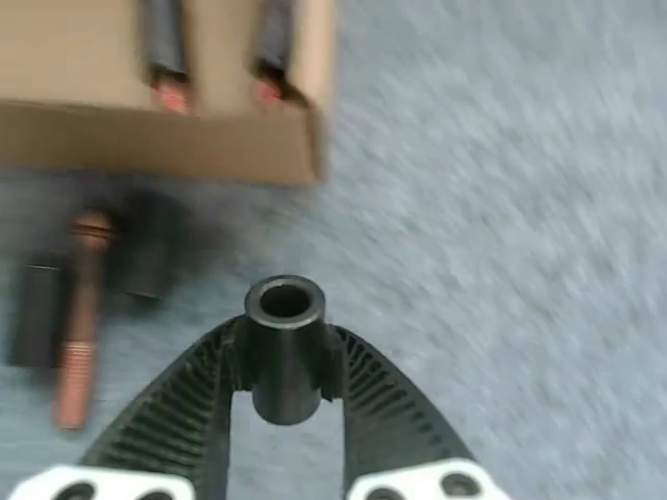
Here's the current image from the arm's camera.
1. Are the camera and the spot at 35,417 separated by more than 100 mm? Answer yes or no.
Yes.
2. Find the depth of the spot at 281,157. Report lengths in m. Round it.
0.15 m.
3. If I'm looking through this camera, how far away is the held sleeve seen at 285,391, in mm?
116 mm.
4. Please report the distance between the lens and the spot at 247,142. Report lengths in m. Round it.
0.14 m.
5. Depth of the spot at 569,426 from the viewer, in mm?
169 mm.
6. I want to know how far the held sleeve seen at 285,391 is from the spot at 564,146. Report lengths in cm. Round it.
15 cm.
